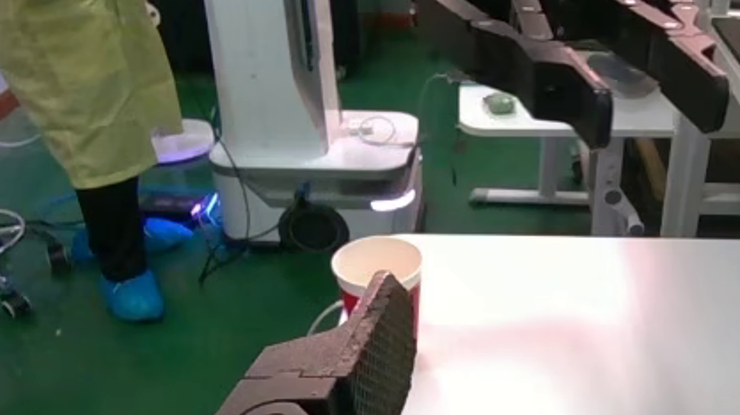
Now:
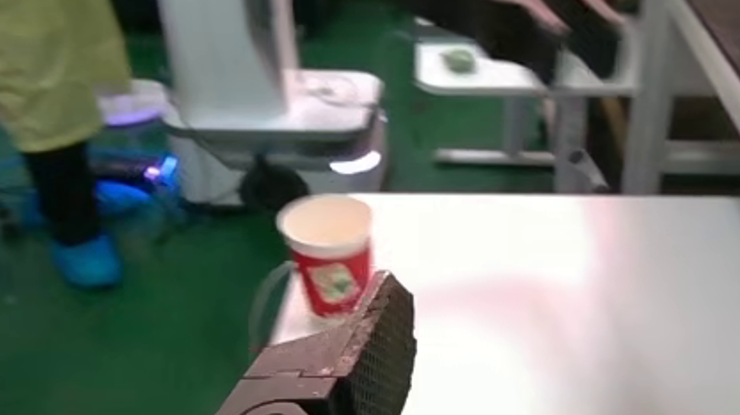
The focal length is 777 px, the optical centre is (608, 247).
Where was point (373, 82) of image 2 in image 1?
[412, 122]
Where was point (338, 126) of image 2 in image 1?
[377, 165]
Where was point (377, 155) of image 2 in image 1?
[414, 193]
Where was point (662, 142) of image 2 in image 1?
[702, 184]
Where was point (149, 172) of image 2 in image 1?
[195, 209]
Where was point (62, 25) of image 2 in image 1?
[119, 68]
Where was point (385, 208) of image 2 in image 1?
[430, 249]
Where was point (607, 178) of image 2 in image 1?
[643, 218]
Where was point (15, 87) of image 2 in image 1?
[73, 126]
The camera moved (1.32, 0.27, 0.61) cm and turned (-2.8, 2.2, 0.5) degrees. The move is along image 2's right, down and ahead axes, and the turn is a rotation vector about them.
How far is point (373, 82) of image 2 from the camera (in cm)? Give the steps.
Same point in image 1: (412, 122)
Lens distortion: small
Without the rotation = (412, 122) rotated by (2.8, -2.2, -0.5) degrees = (377, 83)
Disparity in x = 377 - 373 = 4 px, too small to triangulate
Depth ≈ 256.7 cm
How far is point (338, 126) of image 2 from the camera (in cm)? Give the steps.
Same point in image 1: (377, 165)
Lens distortion: small
Without the rotation = (377, 165) rotated by (2.8, -2.2, -0.5) degrees = (342, 127)
Disparity in x = 342 - 338 = 4 px, too small to triangulate
Depth ≈ 231.9 cm
